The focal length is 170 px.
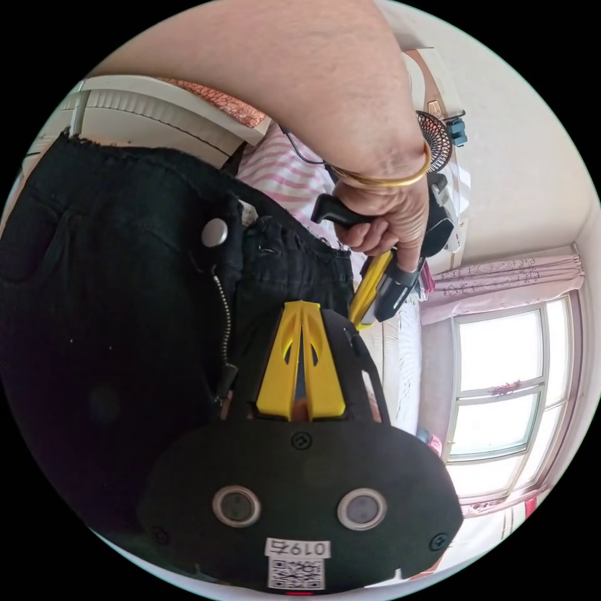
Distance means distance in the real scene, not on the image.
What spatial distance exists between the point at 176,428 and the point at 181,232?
17.8 cm

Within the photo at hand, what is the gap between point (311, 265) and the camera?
0.283 metres

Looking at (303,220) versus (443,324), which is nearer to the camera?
(303,220)

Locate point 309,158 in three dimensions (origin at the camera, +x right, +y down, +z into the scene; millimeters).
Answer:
(28, -428, 409)

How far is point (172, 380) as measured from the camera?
0.117 m

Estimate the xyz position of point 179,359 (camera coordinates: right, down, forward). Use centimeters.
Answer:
(-10.2, 4.6, 12.4)

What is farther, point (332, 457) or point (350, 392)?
point (350, 392)

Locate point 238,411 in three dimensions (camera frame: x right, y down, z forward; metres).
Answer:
(-0.023, 0.040, 0.056)

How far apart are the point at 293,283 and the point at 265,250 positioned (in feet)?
0.200

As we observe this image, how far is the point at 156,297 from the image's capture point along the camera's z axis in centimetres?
11.4

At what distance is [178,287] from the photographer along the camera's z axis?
0.424ft

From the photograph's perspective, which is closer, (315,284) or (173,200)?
(173,200)

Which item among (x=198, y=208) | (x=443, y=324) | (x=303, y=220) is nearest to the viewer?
(x=198, y=208)

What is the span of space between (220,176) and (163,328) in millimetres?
187

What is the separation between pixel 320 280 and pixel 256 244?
0.151 m

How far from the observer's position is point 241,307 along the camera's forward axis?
0.548 feet

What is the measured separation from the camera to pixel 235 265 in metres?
0.155

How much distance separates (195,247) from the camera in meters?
0.146

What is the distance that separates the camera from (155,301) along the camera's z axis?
113 millimetres

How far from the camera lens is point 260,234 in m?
0.187

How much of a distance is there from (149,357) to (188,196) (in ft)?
0.510

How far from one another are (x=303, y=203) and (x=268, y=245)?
0.229 metres

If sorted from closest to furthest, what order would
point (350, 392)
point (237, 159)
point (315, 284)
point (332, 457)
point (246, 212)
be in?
point (332, 457)
point (350, 392)
point (246, 212)
point (315, 284)
point (237, 159)
